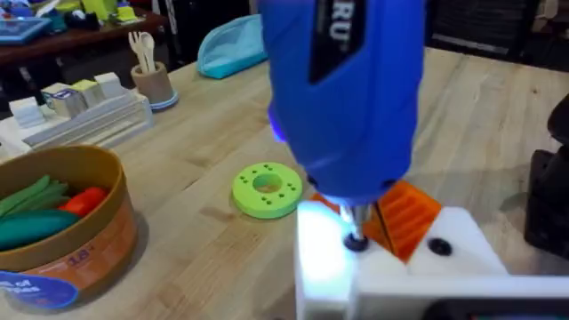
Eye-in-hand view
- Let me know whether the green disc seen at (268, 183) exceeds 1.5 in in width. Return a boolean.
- True
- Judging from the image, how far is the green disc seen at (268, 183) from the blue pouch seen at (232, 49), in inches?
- 15.9 in.
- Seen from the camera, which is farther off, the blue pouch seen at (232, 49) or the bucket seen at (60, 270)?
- The blue pouch.
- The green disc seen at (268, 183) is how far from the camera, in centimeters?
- 42.5 cm.
